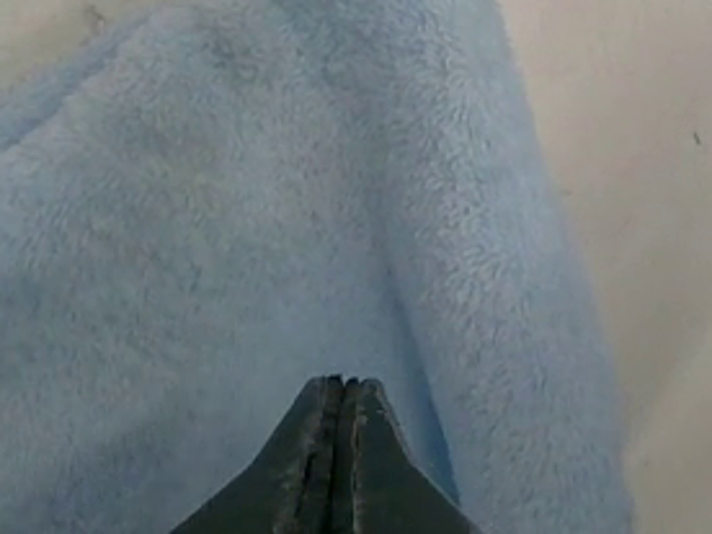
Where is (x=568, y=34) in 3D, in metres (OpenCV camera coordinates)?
(0.055, -0.060, 0.256)

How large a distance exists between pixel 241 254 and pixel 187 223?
0.48 inches

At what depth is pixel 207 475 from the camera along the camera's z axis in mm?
190

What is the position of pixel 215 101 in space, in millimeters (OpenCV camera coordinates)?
(-26, -31, 189)

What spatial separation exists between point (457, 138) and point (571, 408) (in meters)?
0.054

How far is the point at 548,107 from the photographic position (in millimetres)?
251

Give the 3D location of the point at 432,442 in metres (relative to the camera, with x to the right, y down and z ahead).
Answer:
(0.015, 0.033, 0.194)

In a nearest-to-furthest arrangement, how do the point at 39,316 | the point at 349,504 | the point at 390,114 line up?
the point at 349,504 → the point at 39,316 → the point at 390,114

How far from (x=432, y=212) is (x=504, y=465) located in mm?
48

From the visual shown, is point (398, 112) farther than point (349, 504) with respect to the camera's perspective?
Yes

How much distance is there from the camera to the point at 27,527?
16.9 centimetres

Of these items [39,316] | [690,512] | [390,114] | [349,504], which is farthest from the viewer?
[690,512]

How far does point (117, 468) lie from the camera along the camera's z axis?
0.179 m

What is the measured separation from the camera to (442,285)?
188mm

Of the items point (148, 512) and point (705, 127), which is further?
point (705, 127)

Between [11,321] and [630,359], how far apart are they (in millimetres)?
170

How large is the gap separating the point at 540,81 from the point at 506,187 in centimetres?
7.4

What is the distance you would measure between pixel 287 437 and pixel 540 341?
3.03 inches

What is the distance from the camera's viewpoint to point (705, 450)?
29.6 cm

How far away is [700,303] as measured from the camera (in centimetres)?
29.3

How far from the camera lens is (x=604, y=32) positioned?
0.868 ft

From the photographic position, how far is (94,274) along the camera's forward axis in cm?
17.6

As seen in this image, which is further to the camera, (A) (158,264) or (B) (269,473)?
(A) (158,264)
